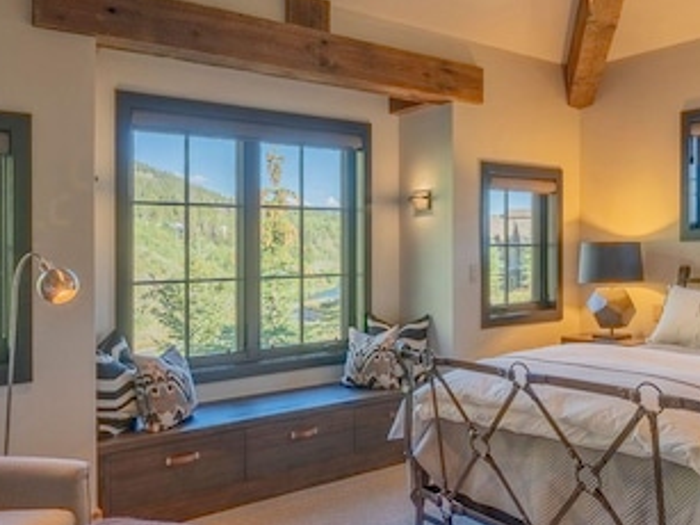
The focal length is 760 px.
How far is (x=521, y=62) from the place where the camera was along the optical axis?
5586 mm

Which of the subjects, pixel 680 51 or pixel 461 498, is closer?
pixel 461 498

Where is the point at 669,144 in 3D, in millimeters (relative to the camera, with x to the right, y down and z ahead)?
(2270, -839, 5213)

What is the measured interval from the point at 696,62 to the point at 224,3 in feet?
10.2

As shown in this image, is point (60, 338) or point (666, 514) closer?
point (666, 514)

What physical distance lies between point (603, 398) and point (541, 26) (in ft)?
11.5

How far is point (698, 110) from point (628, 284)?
51.2 inches

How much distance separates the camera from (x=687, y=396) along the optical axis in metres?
2.52

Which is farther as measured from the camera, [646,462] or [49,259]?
[49,259]

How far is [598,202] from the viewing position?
574 cm

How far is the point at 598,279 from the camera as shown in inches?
201

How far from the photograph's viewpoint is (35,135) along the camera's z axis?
12.4ft

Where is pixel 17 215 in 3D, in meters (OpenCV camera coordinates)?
(-1.45, -0.19, 3.72)

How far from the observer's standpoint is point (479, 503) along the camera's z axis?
10.7 feet

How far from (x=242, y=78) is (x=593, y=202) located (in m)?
2.72

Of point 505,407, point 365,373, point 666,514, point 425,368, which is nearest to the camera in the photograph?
point 666,514

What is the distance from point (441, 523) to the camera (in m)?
3.51

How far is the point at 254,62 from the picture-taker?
4.37 meters

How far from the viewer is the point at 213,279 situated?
4.88 metres

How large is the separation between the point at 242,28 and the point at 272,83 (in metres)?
0.78

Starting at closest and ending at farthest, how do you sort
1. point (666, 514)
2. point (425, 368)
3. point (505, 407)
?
point (666, 514)
point (505, 407)
point (425, 368)

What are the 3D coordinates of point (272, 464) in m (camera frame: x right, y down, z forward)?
(-0.43, 1.15, 4.34)

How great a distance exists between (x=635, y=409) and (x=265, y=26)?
296cm
